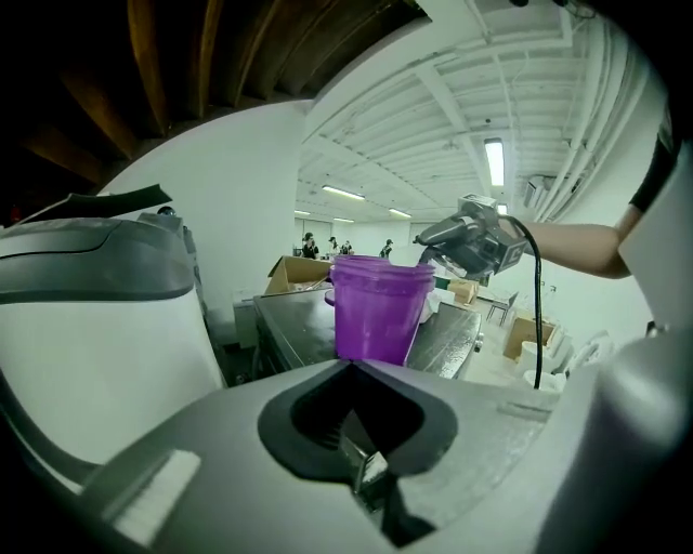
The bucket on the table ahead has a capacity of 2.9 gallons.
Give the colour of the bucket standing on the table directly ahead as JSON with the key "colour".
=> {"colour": "purple"}
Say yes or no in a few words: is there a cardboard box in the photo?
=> Yes, there is.
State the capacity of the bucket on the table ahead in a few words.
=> 2.9 gallons
Which one's further back, point <325, 197> or point <216, 216>? Answer in a sentence.
=> Measured from the camera, the farther of point <325, 197> and point <216, 216> is point <325, 197>.
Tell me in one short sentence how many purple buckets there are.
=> There is one purple bucket.
Please tell me the depth of the tub located at <379, 308> as seen from the camera. Report lengths in centimeters. Roughly is fine. Answer in a sentence.
=> From the lens, the tub located at <379, 308> is about 20 cm away.
